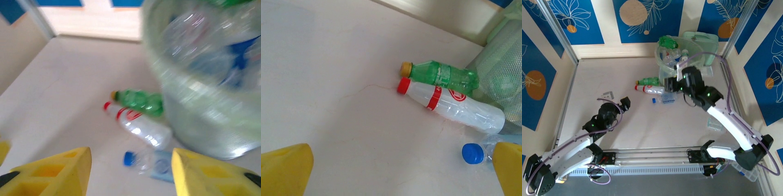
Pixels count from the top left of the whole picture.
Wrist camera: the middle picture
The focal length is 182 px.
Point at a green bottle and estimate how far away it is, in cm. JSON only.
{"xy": [440, 73], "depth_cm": 34.5}
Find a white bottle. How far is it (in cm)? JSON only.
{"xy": [454, 106], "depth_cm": 31.9}
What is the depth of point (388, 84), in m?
0.345
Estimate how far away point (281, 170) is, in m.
0.072
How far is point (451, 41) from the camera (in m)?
0.559
